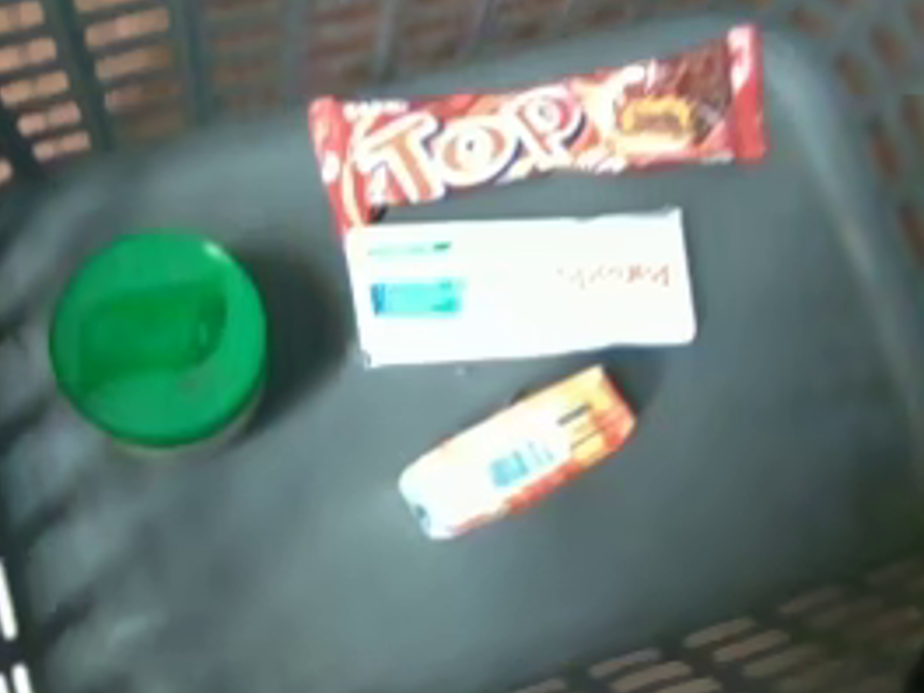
- the green-lidded jar camera depth: 0.347 metres
- width (the green-lidded jar): 0.064 metres
